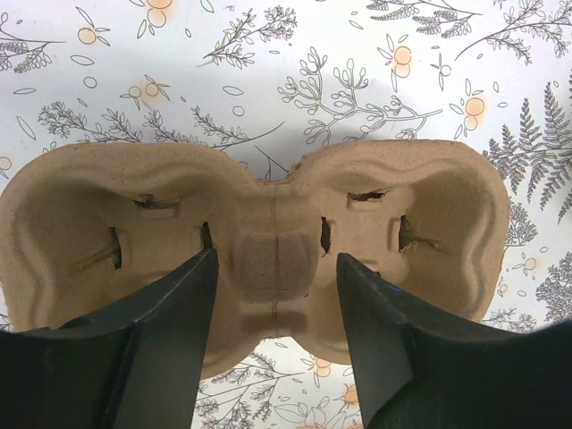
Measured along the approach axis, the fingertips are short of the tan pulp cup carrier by 2.8 cm.
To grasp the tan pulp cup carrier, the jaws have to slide left.
